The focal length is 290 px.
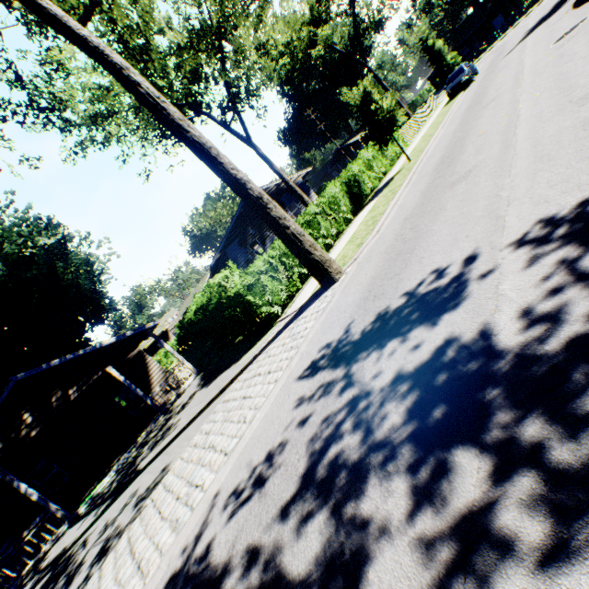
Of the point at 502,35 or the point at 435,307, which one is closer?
the point at 435,307

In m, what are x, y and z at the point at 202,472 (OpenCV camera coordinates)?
(-1.88, 3.66, 6.05)

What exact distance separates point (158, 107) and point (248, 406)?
27.5 ft

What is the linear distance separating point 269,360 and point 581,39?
14.3 meters

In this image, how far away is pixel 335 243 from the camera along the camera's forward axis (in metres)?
15.2

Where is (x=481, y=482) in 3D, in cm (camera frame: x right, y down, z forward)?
(144, 144, 226)

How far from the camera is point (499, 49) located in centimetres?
2836

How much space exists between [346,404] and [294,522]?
5.06ft

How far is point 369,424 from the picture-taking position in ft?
11.8

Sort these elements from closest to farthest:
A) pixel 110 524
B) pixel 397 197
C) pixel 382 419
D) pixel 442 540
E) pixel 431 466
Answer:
pixel 442 540 < pixel 431 466 < pixel 382 419 < pixel 110 524 < pixel 397 197

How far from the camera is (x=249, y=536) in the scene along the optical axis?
12.1 ft

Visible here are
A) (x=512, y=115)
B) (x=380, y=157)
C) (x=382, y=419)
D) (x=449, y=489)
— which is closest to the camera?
(x=449, y=489)

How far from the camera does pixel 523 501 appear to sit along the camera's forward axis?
6.55 feet

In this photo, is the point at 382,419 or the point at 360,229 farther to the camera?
the point at 360,229

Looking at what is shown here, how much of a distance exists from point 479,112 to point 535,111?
626cm

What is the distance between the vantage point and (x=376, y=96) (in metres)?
15.6

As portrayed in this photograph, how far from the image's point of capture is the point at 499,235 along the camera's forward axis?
4.59 metres

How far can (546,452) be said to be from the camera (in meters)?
2.10

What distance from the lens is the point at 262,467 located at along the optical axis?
4652 millimetres

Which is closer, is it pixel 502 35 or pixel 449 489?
pixel 449 489

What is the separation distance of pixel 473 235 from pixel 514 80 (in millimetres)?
12260

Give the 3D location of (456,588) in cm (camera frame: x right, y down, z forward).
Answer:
(106, 191, 192)

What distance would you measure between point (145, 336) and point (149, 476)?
10111 millimetres
